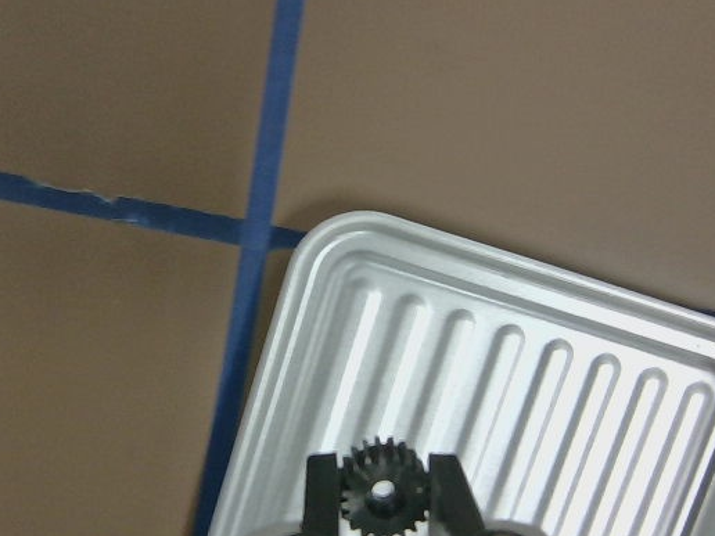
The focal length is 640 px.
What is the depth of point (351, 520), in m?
0.13
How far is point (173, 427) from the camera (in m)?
0.25
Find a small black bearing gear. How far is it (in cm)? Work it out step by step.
Pixel: (385, 485)
Edge pixels: (341, 489), (428, 489)
Apparent size = 428 - 341 = 87 px
True size ≈ 1.9 cm
Distance = focal length * true size / apparent size = 640 * 1.9 / 87 = 14.0 cm
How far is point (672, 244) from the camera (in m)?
0.25
